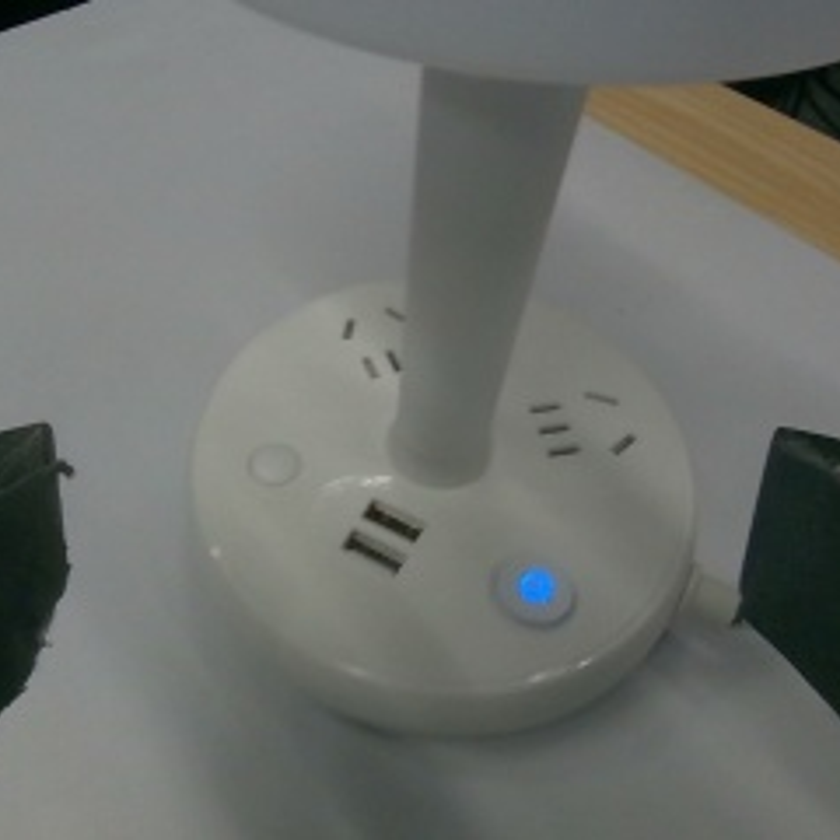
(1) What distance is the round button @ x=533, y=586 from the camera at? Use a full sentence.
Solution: From the viewpoint of this photo, the round button @ x=533, y=586 is 155 mm away.
